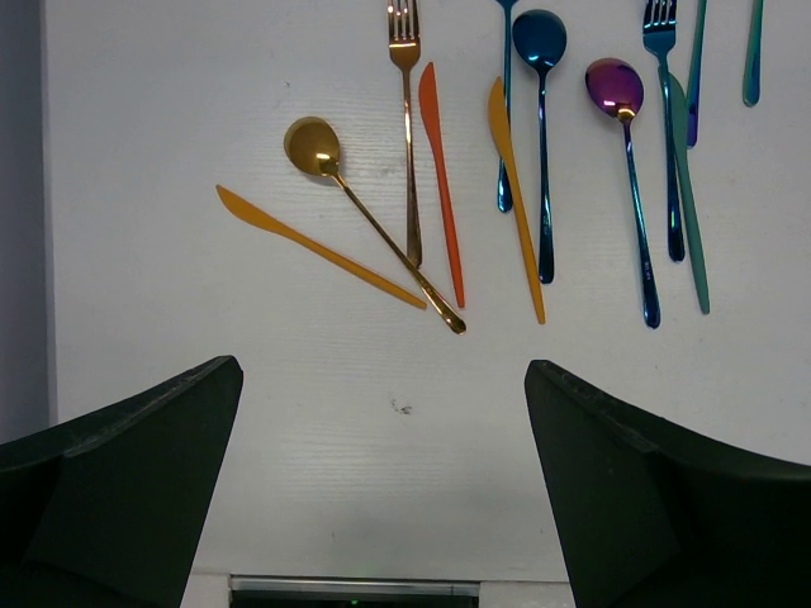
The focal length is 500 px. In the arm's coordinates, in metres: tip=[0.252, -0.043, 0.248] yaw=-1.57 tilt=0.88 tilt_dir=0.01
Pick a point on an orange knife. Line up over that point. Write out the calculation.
Orange knife: at (235, 203)
Going straight down, the gripper lands at: (398, 332)
Error right in the image ≈ -0.127 m
Error up in the image ≈ 0.100 m
Image right, in the arm's axes = (cos(yaw), sin(yaw)) = (cos(-1.57), sin(-1.57)) = (0.001, -1.000)
Image up, in the arm's axes = (-sin(yaw), cos(yaw)) = (1.000, 0.001)
Move = error right × image right + error up × image up = -0.127 × (0.001, -1.000) + 0.100 × (1.000, 0.001) = (0.100, 0.127) m
Target = tip + move = (0.252, -0.043) + (0.100, 0.127) = (0.352, 0.084) m
Distance to move = √(0.100² + 0.127²) = 0.162 m
Lined up already (within 0.02 m)? 0.162 ≥ 0.02, so no
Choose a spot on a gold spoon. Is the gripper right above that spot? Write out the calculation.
Gold spoon: at (311, 139)
Going straight down, the gripper lands at: (398, 332)
Error right in the image ≈ -0.066 m
Error up in the image ≈ 0.145 m
Image right, in the arm's axes = (cos(yaw), sin(yaw)) = (cos(-1.57), sin(-1.57)) = (0.001, -1.000)
Image up, in the arm's axes = (-sin(yaw), cos(yaw)) = (1.000, 0.001)
Move = error right × image right + error up × image up = -0.066 × (0.001, -1.000) + 0.145 × (1.000, 0.001) = (0.145, 0.066) m
Target = tip + move = (0.252, -0.043) + (0.145, 0.066) = (0.397, 0.023) m
Distance to move = √(0.145² + 0.066²) = 0.159 m
Lined up (within 0.02 m)? 0.159 ≥ 0.02, so no
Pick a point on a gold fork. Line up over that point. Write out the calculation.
Gold fork: at (403, 19)
Going straight down, the gripper lands at: (398, 332)
Error right in the image ≈ 0.004 m
Error up in the image ≈ 0.235 m
Image right, in the arm's axes = (cos(yaw), sin(yaw)) = (cos(-1.57), sin(-1.57)) = (0.001, -1.000)
Image up, in the arm's axes = (-sin(yaw), cos(yaw)) = (1.000, 0.001)
Move = error right × image right + error up × image up = 0.004 × (0.001, -1.000) + 0.235 × (1.000, 0.001) = (0.235, -0.004) m
Target = tip + move = (0.252, -0.043) + (0.235, -0.004) = (0.487, -0.047) m
Distance to move = √(0.235² + (-0.004)²) = 0.235 m
Lined up already (within 0.02 m)? 0.235 ≥ 0.02, so no
